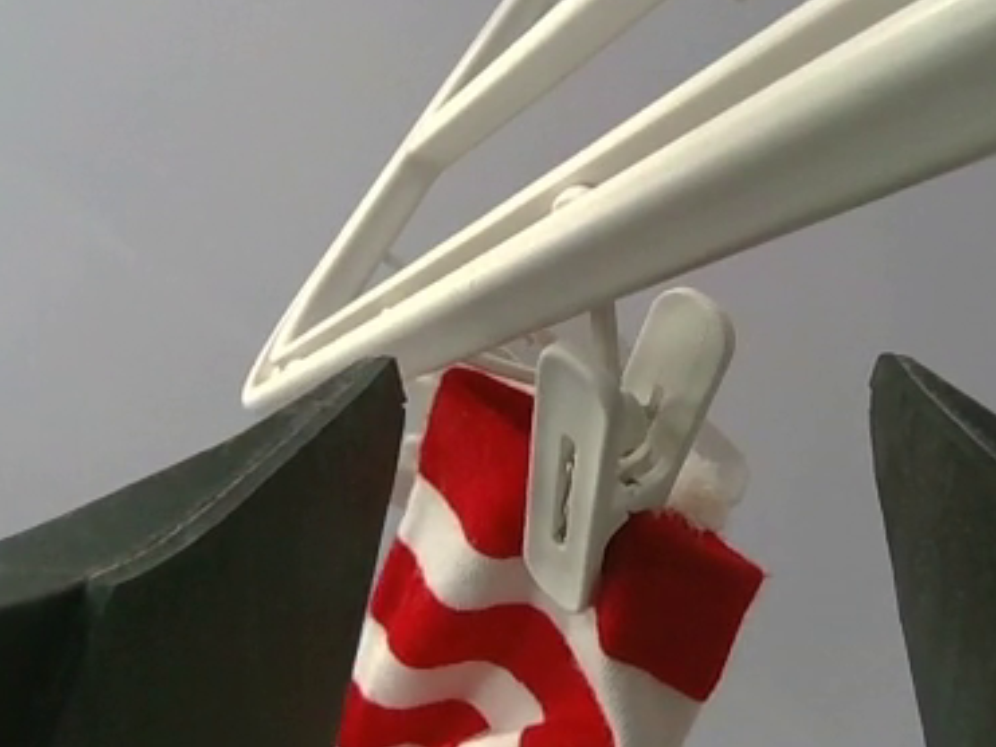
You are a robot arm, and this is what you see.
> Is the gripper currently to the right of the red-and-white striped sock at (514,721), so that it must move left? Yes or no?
yes
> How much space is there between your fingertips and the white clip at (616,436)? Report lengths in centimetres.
1.0 centimetres
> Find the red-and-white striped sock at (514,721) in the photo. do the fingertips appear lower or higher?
higher
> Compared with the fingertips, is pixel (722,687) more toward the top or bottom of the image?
bottom
